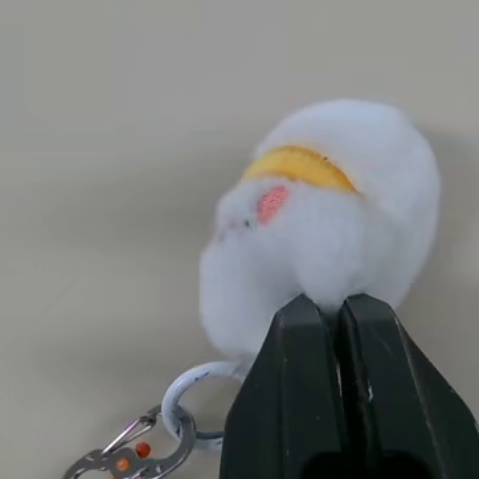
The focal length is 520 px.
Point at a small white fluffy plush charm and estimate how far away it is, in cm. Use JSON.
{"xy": [323, 216], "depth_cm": 8.9}
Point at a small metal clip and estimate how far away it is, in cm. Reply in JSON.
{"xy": [126, 465], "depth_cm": 11.8}
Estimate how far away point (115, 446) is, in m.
0.125
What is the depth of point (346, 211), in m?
0.090
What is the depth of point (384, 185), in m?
0.101
